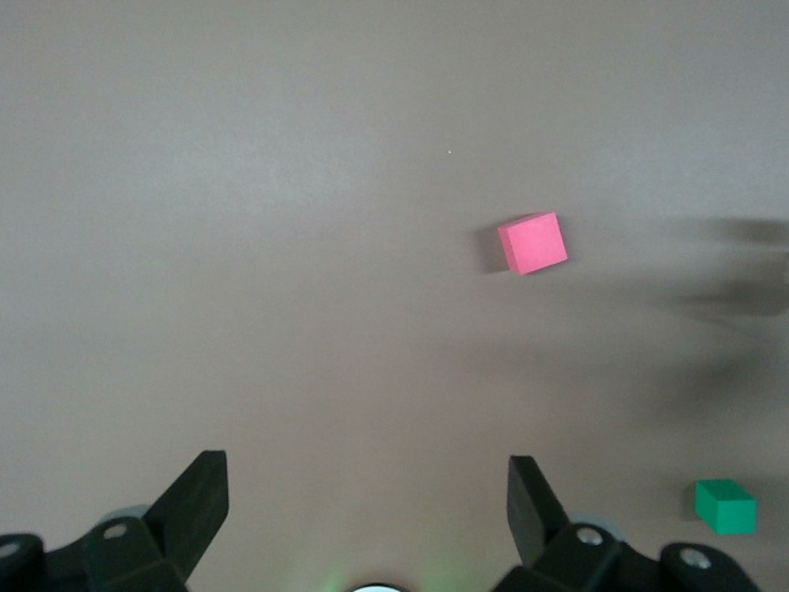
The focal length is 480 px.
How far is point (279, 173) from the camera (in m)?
0.619
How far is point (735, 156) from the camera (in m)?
0.596
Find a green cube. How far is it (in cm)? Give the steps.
Pixel: (724, 505)
Opposite edges: (726, 480), (726, 534)
Size in pixels = 534 - 480 = 54 px
Physical size ≈ 7.1 cm
Depth = focal length · physical size / size in pixels = 480 · 7.1 / 54 = 63.1 cm
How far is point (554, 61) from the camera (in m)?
0.584
